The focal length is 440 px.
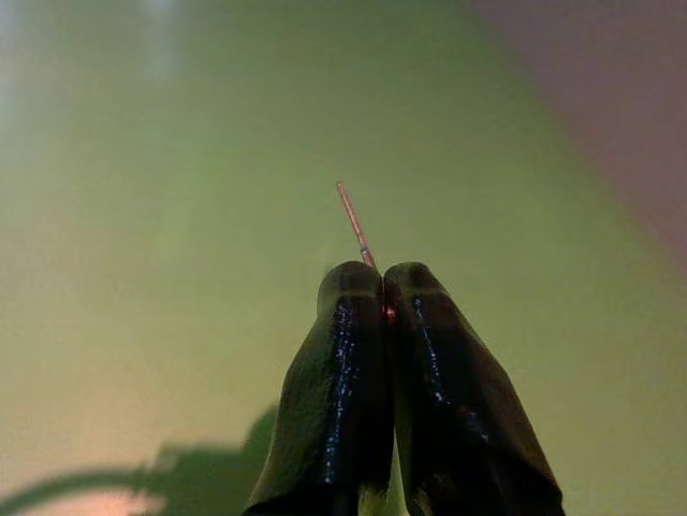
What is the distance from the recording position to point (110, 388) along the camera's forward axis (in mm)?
137

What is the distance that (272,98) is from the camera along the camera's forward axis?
27.3 centimetres

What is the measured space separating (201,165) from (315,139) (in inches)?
2.88

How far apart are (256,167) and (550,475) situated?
0.640 feet

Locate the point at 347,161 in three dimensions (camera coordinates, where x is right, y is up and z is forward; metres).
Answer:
(0.002, 0.053, 0.254)

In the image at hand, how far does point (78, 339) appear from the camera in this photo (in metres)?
0.144

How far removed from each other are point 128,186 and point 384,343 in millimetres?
161

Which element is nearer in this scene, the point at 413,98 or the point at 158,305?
the point at 158,305

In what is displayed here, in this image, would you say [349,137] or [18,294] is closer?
[18,294]

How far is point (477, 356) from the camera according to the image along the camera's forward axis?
0.067m

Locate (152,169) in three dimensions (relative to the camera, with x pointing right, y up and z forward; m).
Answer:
(-0.089, 0.039, 0.203)

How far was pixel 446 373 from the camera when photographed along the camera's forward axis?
0.064 metres

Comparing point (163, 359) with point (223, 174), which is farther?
point (223, 174)

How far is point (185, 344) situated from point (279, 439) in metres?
0.104

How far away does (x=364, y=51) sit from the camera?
362 millimetres

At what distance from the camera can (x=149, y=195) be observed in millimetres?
193

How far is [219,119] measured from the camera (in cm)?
24.2
